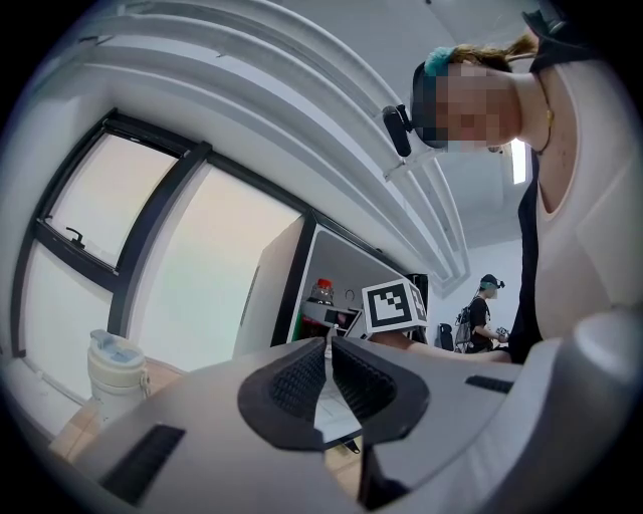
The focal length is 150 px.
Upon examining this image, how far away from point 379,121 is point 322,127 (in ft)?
1.093

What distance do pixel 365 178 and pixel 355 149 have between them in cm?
24.9

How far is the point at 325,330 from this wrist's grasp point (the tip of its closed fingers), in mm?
179

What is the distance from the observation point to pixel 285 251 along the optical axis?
10.66 inches

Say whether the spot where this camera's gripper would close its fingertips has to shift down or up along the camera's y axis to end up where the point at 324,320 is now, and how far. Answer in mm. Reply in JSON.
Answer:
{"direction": "down", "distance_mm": 46}

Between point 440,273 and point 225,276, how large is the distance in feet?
9.680

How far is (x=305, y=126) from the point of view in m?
0.746

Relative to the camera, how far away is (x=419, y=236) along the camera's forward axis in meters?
1.522

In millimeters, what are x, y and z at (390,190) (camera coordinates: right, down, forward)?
(530, -533, 1077)

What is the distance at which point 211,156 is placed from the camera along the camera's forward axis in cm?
70.2

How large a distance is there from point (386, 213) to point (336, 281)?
1036 mm

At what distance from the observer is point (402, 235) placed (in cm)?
141.8

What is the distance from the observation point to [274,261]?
0.312 meters

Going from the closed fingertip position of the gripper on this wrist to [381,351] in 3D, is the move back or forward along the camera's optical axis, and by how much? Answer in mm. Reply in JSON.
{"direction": "back", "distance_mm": 31}

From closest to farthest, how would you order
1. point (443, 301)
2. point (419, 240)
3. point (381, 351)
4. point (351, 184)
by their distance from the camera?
point (381, 351) → point (351, 184) → point (419, 240) → point (443, 301)

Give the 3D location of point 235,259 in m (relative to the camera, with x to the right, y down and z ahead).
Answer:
(-0.484, 0.009, 0.773)

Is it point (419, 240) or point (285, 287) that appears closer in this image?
point (285, 287)

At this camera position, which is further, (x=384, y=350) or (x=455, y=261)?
(x=455, y=261)

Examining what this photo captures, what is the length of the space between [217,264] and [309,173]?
0.724 metres

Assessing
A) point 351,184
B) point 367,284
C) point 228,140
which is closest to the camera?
point 367,284

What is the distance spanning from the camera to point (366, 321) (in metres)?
0.184

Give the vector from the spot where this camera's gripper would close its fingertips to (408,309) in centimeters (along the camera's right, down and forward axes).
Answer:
(9.7, 1.0, 5.6)

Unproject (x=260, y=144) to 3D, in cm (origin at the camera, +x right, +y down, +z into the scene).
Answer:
(-32.9, -60.5, 65.9)

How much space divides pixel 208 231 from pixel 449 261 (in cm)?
270.7

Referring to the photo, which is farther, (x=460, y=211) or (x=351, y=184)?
(x=460, y=211)

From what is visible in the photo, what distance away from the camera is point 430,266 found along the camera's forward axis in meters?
1.918

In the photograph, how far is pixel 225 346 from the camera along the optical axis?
63.4 centimetres
